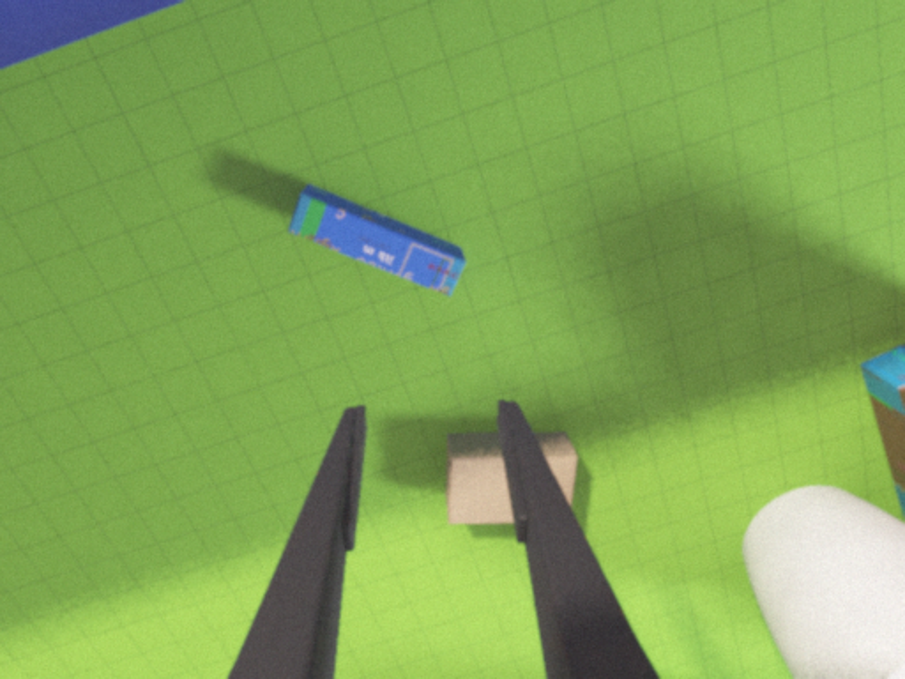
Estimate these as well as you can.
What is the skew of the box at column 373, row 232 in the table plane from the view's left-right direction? 24 degrees
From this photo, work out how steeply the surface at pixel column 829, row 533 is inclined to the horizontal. 82 degrees
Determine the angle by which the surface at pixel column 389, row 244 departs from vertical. 89 degrees
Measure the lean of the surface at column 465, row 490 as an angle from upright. 90 degrees
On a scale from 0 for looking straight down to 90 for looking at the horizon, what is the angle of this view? 22 degrees
